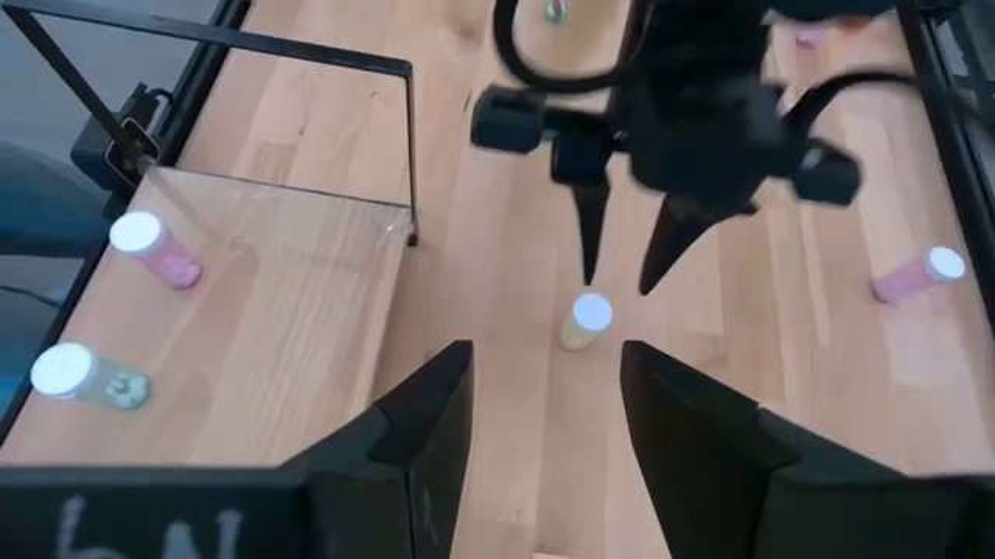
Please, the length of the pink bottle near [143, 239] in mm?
62
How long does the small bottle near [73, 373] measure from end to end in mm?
63
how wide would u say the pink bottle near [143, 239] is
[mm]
23
